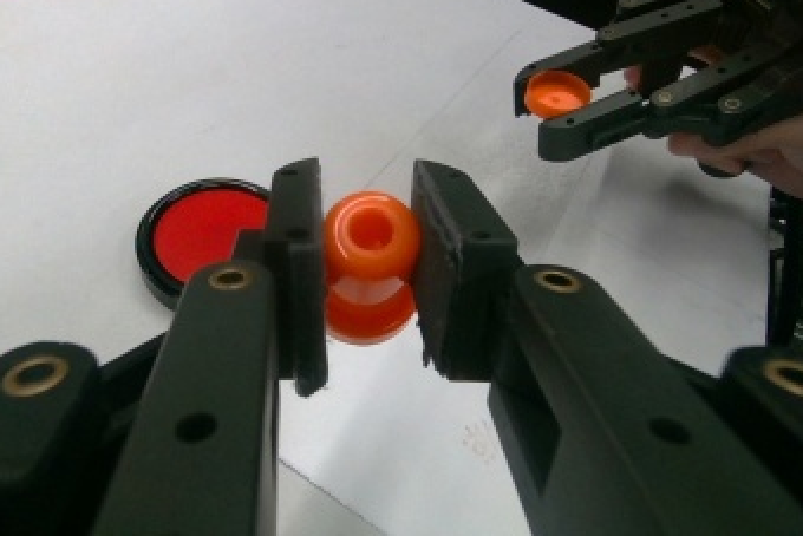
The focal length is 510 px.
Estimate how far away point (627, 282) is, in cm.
25.2
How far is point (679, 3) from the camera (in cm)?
23.0
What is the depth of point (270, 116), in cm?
28.7
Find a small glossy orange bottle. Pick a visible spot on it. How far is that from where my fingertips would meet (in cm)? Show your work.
Where the fingertips would meet: pixel (353, 230), depth ≈ 10.8 cm
Small glossy orange bottle: pixel (369, 223), depth ≈ 10.4 cm
Ahead = object depth - fingertip depth = 10.4 - 10.8 = -0.4 cm
Right of the fingertips ≈ 0.3 cm
Down from the fingertips ≈ -0.1 cm
Distance = sqrt(ahead^2 + right^2 + down^2) = sqrt((-0.4)^2 + 0.3^2 + (-0.1)^2) = 0.5 cm
